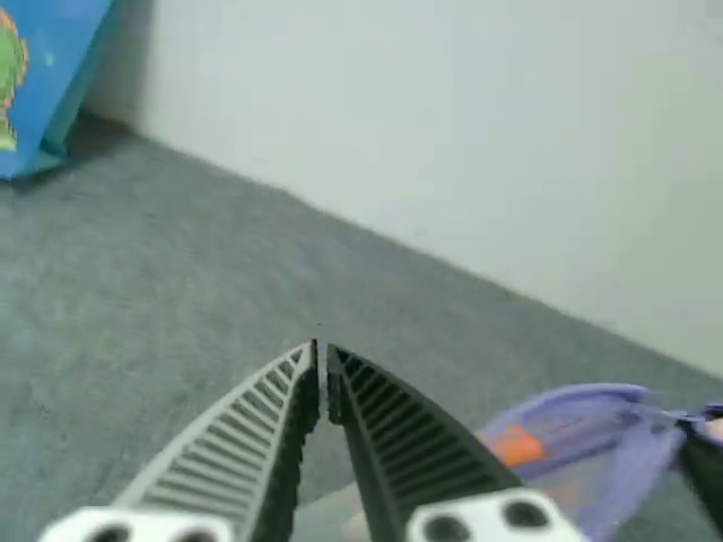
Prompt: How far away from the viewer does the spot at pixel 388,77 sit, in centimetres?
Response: 47.4cm

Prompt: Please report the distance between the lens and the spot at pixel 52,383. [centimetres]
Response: 27.7cm

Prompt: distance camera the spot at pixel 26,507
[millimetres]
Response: 236mm

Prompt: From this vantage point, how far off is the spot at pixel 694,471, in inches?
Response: 7.5in

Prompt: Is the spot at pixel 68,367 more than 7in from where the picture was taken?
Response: yes

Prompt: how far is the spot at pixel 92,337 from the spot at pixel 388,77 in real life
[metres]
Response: 0.332m

